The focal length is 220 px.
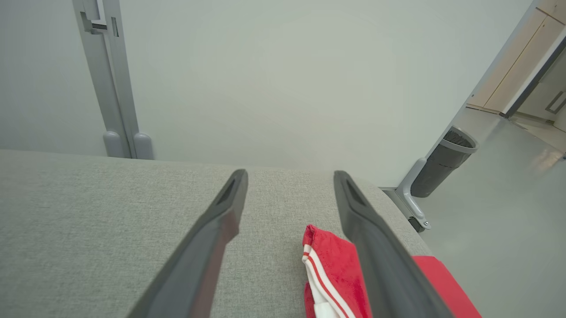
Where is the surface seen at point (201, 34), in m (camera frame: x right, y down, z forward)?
(-0.172, -0.262, 0.452)

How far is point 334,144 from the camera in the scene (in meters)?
0.696

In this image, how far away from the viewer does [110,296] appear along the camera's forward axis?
0.171 m

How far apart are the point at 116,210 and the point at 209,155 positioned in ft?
1.330

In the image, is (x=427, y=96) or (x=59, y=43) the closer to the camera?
(x=59, y=43)

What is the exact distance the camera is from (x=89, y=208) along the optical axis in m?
0.228

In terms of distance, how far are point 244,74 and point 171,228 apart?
0.396 meters

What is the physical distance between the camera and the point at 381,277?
0.203 ft

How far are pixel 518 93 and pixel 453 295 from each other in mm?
4266

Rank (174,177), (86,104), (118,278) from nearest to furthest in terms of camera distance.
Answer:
(118,278) < (174,177) < (86,104)

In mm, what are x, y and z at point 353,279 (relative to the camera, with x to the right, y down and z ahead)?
(66, 113, 202)

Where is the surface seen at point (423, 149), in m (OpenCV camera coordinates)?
(0.513, -0.033, 0.791)

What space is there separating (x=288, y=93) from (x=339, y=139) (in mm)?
232

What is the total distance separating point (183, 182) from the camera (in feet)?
0.983

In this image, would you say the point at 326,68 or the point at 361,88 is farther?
the point at 361,88

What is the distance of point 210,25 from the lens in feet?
1.460

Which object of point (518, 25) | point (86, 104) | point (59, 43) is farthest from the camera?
point (518, 25)

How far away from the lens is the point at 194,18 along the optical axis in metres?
0.433

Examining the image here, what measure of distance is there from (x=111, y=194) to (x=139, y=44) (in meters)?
0.351

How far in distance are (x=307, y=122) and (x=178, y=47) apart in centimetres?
36.8

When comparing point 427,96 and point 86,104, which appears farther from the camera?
point 427,96

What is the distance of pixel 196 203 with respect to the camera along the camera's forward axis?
270mm

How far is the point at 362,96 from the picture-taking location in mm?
614
